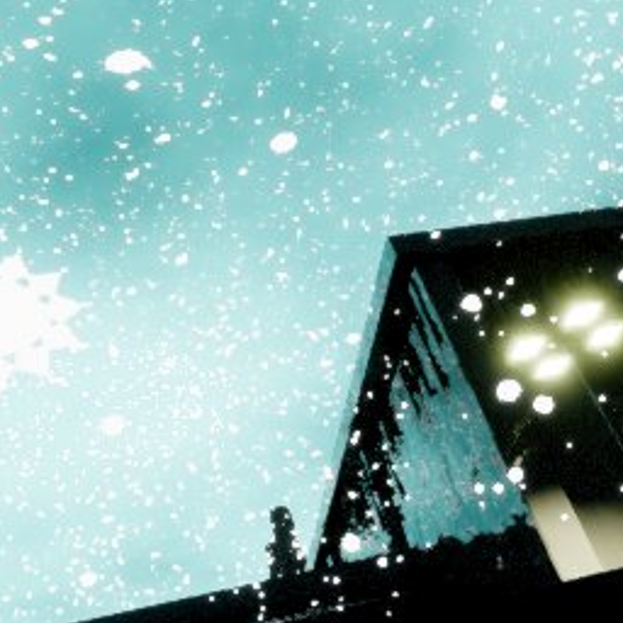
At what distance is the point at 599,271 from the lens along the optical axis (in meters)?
22.7

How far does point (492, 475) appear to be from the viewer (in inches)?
735

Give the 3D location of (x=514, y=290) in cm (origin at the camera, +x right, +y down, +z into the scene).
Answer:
(562, -58, 2179)

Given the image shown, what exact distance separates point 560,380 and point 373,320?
5849 millimetres

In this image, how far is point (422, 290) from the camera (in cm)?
2119

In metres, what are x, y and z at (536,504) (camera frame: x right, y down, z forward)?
(4.89, 4.21, 17.24)

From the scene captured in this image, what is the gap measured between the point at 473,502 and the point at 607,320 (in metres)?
7.38

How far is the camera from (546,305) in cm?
2156

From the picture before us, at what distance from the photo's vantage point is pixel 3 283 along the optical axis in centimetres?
82

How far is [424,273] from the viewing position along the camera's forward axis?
2126 cm

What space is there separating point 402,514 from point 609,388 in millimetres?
9650

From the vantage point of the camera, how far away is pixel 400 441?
2615 cm

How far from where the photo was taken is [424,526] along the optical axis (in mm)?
25214

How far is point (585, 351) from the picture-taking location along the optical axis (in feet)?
68.7

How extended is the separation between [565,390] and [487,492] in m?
3.28

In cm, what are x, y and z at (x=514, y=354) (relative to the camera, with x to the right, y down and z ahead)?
(408, 85, 1585)
